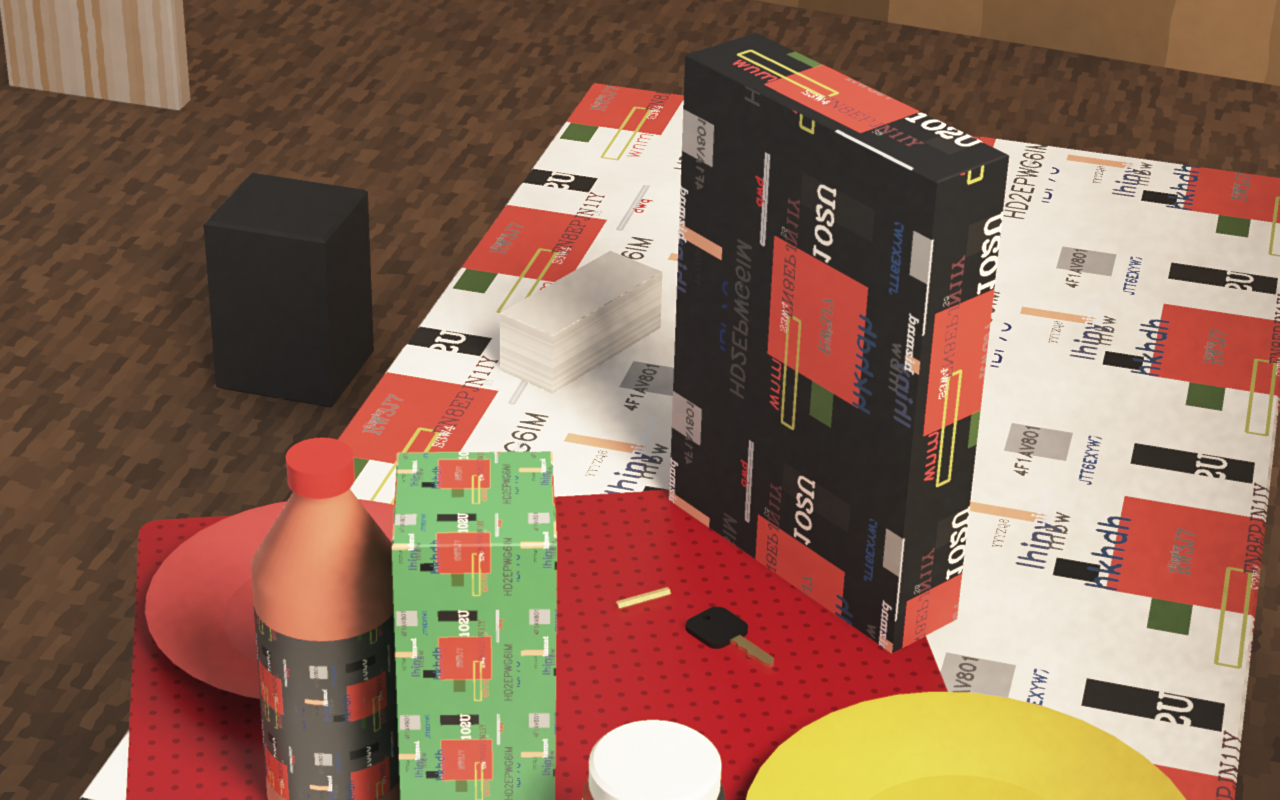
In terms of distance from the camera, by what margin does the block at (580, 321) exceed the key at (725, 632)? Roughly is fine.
0.2 m
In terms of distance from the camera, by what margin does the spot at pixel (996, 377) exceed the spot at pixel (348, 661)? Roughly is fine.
0.4 m
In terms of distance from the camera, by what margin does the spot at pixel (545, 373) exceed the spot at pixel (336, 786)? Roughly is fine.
0.4 m
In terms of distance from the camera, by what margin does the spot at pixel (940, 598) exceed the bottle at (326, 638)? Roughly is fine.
0.2 m
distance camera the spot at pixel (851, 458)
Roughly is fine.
1.3 m
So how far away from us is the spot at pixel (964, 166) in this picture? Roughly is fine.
1.2 m
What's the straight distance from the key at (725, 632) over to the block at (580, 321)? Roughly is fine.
0.3 m
